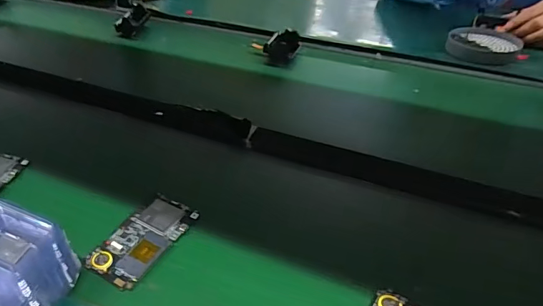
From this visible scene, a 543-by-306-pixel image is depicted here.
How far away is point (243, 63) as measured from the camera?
794mm

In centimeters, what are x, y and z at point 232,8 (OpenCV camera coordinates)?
(-13.7, -46.1, 140.3)

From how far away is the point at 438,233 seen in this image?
0.651 m

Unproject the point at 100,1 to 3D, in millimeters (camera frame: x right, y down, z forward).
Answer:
(-424, -372, 1020)

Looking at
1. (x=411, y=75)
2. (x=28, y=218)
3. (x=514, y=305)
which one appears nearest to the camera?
(x=28, y=218)

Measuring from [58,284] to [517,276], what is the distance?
1.822ft

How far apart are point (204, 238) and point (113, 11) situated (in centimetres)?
70.8

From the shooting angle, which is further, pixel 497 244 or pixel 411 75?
pixel 411 75

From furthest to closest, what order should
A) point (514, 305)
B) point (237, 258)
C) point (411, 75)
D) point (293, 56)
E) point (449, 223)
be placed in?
point (411, 75), point (293, 56), point (449, 223), point (514, 305), point (237, 258)

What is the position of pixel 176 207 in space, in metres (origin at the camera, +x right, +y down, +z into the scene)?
(-0.109, 0.062, 0.466)

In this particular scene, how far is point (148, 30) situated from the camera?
876mm

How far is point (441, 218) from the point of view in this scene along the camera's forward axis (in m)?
0.652

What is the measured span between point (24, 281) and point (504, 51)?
0.808 meters

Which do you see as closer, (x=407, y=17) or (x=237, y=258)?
(x=237, y=258)

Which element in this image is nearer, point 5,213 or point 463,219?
point 5,213

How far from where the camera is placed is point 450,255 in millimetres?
639

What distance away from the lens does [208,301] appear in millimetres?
380

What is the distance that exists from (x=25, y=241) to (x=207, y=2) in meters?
1.166

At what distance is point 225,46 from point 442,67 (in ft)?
1.278

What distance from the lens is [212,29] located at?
0.872 m

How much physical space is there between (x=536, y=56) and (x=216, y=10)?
88.3 centimetres

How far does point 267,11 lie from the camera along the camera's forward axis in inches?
56.52

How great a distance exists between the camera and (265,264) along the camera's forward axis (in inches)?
16.35
